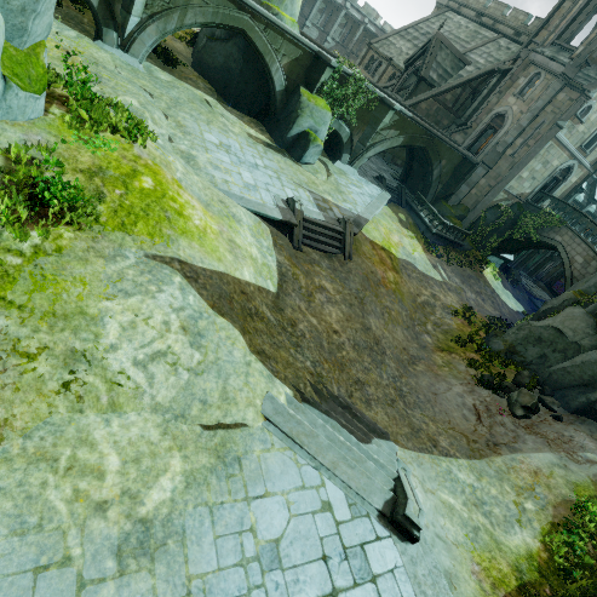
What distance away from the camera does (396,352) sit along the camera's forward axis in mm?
15736

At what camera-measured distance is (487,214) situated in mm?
30052

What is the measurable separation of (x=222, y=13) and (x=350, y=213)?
1110cm

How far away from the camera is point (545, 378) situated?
16.4 meters

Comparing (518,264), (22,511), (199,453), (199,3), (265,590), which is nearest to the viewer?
(22,511)

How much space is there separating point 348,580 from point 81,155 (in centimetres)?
1071

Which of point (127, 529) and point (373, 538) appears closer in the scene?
point (127, 529)

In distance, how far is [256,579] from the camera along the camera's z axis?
242 inches

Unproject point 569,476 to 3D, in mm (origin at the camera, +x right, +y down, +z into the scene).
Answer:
(8872, 5808, 12443)

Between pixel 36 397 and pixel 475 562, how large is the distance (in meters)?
10.3

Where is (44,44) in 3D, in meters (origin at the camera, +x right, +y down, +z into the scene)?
(-6.24, -6.26, 9.66)

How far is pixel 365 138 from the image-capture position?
81.8 feet

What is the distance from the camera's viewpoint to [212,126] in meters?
18.5

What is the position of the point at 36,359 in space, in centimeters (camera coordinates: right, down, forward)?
(-418, 97, 635)

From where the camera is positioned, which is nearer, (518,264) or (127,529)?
(127,529)

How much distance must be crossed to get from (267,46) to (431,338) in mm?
16869

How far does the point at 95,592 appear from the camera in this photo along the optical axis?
16.7 feet

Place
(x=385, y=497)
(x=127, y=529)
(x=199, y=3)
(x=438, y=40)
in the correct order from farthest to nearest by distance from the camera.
(x=438, y=40) → (x=199, y=3) → (x=385, y=497) → (x=127, y=529)

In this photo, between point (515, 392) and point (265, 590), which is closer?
point (265, 590)

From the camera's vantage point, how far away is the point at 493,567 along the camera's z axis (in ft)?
31.5

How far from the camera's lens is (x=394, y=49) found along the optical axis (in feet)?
129

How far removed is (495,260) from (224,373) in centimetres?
3265

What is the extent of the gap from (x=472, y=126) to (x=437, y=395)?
26.0 m
